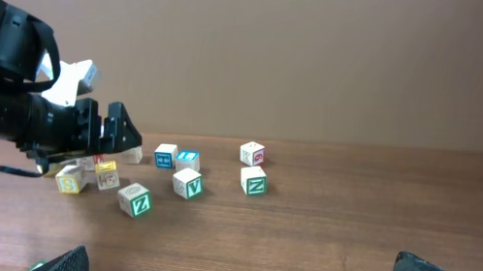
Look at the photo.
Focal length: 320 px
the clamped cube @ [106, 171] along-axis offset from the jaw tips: 34 cm.
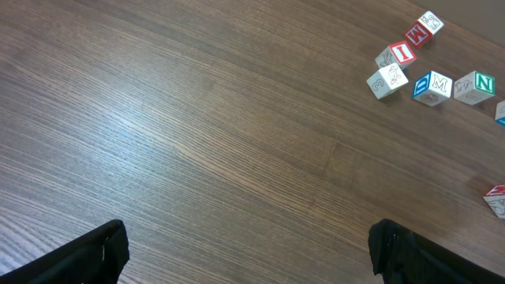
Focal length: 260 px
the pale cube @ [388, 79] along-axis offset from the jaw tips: 25 cm.
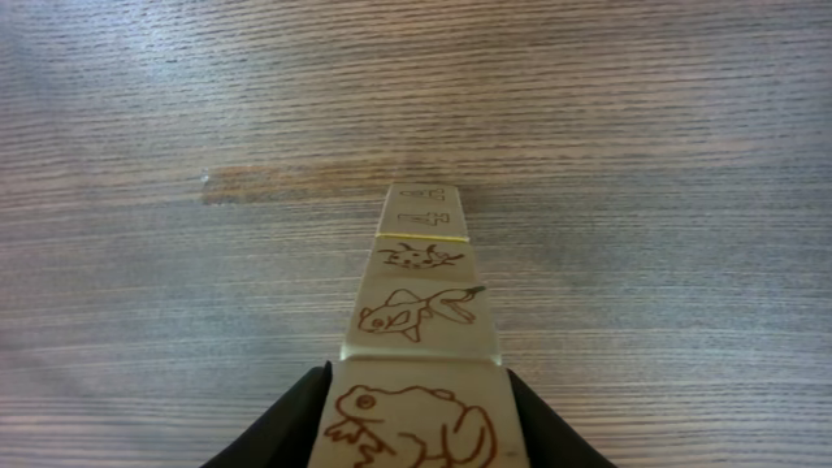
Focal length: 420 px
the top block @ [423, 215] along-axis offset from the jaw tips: 7 cm.
